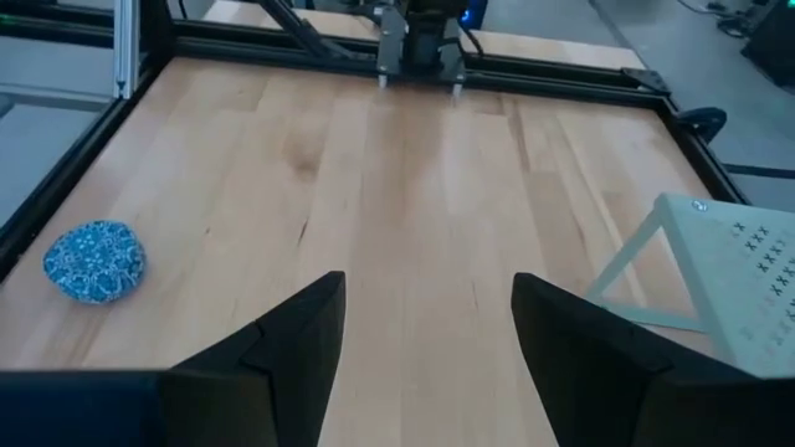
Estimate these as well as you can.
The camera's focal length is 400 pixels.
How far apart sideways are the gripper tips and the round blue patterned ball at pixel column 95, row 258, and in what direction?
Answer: left 239 millimeters
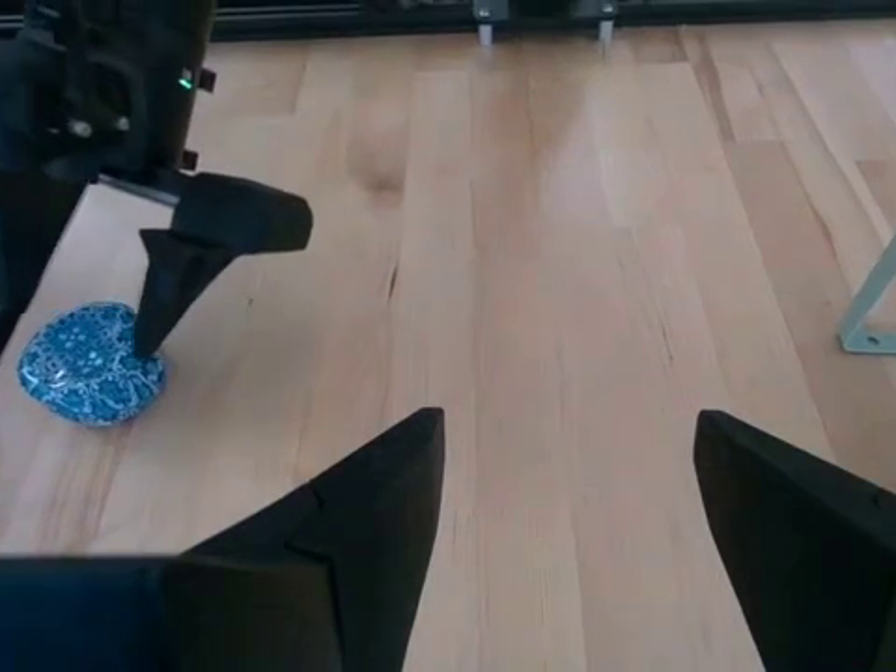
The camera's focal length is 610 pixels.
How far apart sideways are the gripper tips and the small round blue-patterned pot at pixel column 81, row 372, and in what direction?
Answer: left 230 millimeters
